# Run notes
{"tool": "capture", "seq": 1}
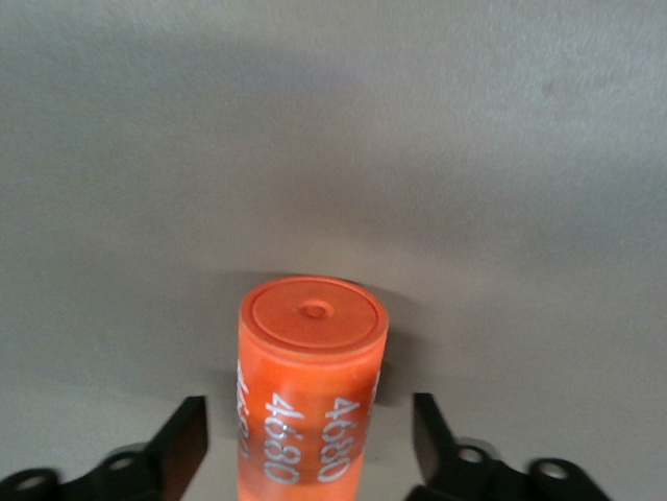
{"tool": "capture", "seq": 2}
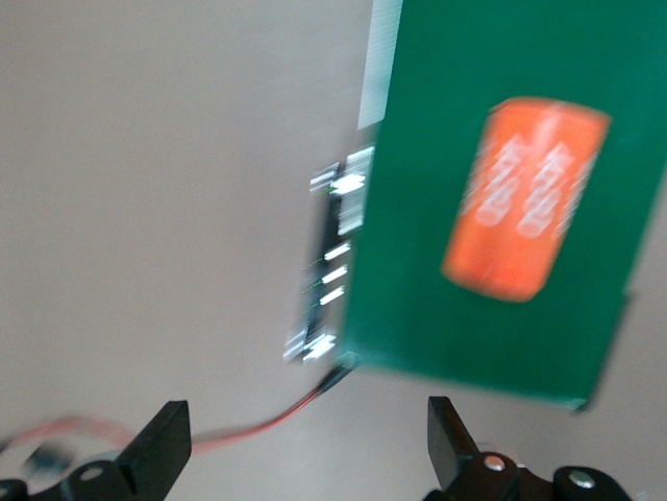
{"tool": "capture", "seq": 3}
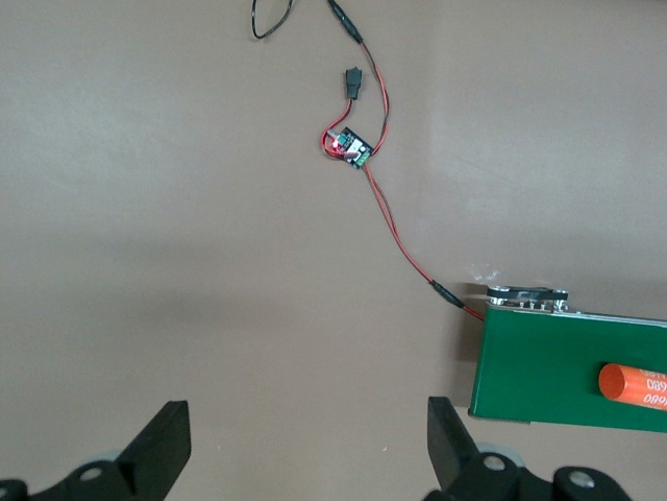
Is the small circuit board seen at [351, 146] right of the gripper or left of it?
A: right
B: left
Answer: A
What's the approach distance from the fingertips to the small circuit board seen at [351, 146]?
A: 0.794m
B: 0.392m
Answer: B
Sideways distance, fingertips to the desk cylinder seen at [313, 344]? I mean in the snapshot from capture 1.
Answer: right by 0.004m
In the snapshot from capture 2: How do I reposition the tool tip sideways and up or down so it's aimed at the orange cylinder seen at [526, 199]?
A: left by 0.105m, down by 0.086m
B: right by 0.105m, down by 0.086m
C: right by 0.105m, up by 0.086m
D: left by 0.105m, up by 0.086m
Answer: C
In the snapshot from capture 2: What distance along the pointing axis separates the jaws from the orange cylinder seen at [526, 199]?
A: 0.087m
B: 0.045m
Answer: B
